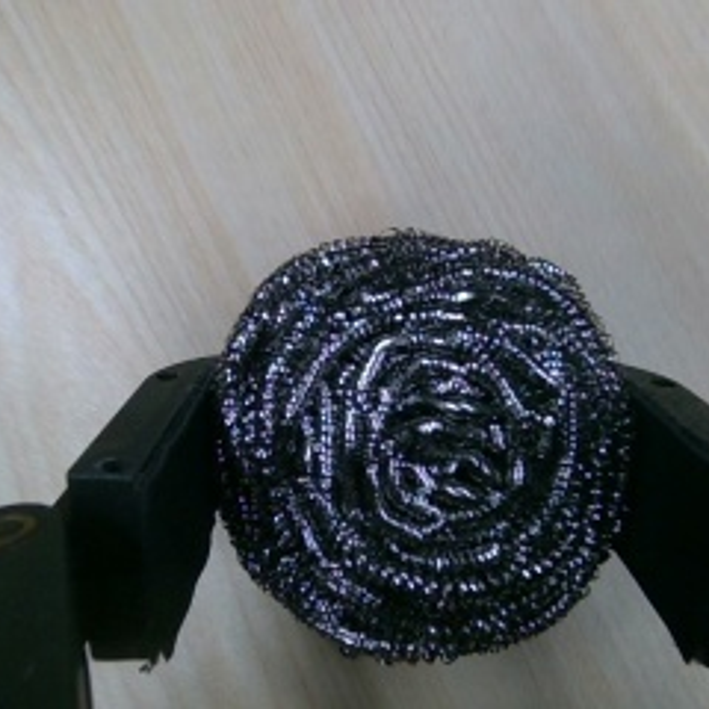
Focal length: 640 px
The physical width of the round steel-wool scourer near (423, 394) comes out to 52 mm.
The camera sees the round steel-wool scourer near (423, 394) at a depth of 78 mm.
